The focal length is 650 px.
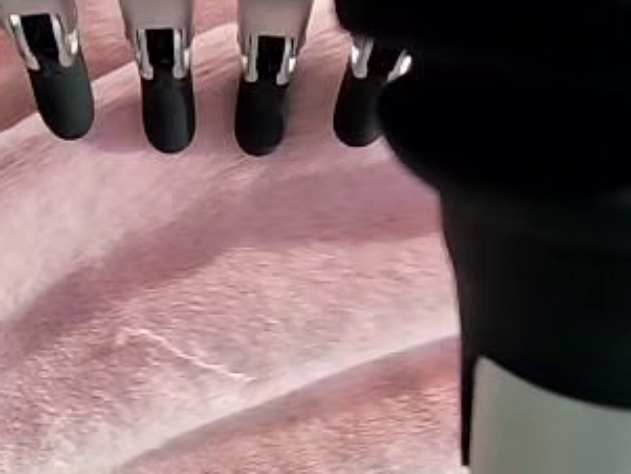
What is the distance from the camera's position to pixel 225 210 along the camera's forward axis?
20.2cm

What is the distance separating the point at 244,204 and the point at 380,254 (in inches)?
1.73

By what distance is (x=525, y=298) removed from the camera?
0.213ft

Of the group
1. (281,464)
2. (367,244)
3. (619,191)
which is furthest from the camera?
(281,464)

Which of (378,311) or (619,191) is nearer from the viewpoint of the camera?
(619,191)

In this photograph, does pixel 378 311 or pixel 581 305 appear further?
pixel 378 311

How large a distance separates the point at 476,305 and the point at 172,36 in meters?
0.102

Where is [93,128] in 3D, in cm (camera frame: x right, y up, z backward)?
(-6.3, 3.1, -18.4)

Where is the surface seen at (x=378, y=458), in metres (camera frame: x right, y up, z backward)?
(0.022, -0.079, -0.232)

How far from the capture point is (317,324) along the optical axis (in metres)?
0.204

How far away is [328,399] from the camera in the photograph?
0.228m

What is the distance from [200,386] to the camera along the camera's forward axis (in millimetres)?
218

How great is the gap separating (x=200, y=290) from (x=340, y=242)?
0.049 meters

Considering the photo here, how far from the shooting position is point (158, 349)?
8.48 inches

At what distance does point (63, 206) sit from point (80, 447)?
3.47 inches

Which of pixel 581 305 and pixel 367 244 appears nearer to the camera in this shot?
pixel 581 305

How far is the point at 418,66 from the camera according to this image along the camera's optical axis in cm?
6.4

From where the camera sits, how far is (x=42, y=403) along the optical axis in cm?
21.8

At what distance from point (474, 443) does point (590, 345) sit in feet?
0.087

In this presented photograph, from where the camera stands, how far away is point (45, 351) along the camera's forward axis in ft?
0.709

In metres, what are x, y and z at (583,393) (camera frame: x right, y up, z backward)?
(0.026, -0.015, -0.066)

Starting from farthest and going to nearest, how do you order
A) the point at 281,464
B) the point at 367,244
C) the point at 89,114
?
the point at 281,464 → the point at 367,244 → the point at 89,114
